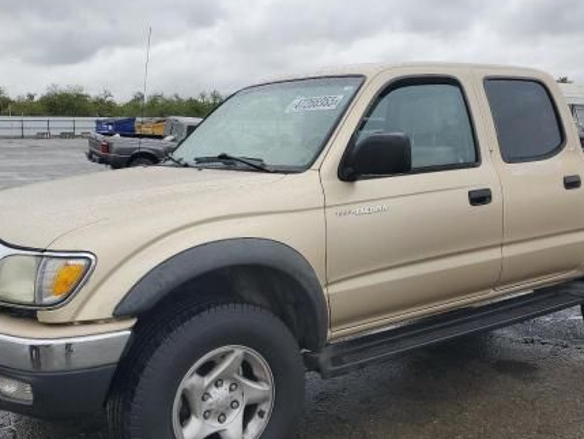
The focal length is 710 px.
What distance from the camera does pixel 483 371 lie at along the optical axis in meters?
4.67

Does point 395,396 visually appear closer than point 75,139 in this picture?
Yes

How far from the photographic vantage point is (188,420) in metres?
2.97

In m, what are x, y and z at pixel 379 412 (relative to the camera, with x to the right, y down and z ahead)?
(0.50, 1.10, 4.02)

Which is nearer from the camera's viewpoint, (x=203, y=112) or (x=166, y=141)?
(x=166, y=141)

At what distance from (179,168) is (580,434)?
2576mm

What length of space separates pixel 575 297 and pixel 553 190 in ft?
2.44

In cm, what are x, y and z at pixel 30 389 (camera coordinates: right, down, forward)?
(-97, 63, 264)

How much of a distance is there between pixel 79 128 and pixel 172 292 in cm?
4664

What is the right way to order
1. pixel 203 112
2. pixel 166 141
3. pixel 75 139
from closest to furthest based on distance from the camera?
pixel 166 141, pixel 75 139, pixel 203 112

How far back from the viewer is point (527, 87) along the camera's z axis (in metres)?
4.61

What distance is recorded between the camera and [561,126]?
185 inches

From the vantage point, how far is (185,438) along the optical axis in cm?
291

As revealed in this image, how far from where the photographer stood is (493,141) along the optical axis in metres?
4.15

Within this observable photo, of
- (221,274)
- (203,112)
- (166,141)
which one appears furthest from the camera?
(203,112)

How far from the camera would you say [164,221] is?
2880 millimetres

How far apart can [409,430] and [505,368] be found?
4.13 feet

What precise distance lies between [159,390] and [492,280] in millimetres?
2162

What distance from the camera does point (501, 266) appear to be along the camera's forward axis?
4118 mm

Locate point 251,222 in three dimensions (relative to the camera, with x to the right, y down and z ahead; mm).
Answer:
(-176, 15, 3079)

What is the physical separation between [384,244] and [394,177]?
35 centimetres

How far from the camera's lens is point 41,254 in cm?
271
